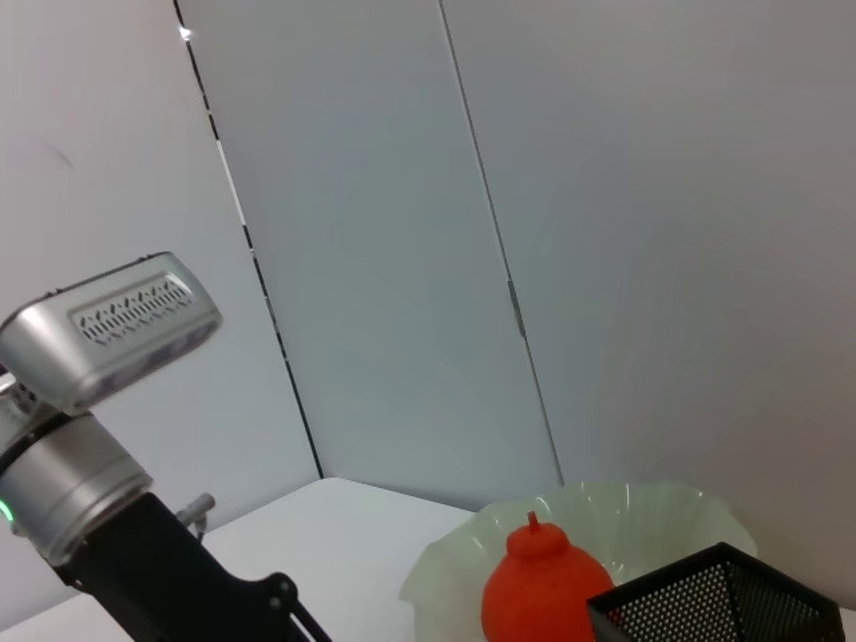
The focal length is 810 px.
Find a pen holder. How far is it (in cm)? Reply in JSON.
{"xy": [722, 601], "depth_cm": 35.9}
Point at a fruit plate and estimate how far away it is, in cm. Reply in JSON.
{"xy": [629, 516], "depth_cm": 58.1}
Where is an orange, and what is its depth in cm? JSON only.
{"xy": [542, 590], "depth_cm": 47.8}
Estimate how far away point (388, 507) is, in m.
0.82
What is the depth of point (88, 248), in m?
0.84
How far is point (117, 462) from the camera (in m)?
0.34
